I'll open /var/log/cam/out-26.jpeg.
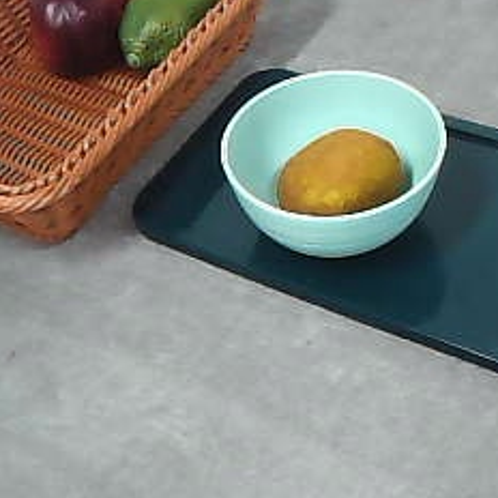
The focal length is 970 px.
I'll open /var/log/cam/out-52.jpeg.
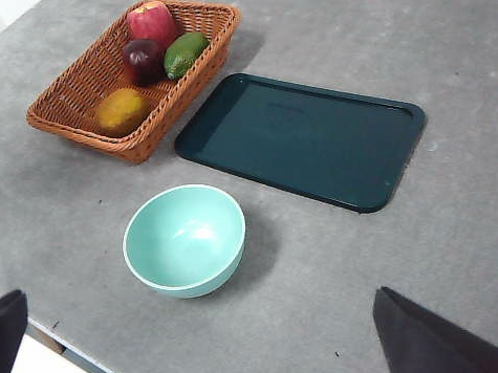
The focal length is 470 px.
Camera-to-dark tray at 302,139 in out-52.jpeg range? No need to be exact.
Approx. 22 in.
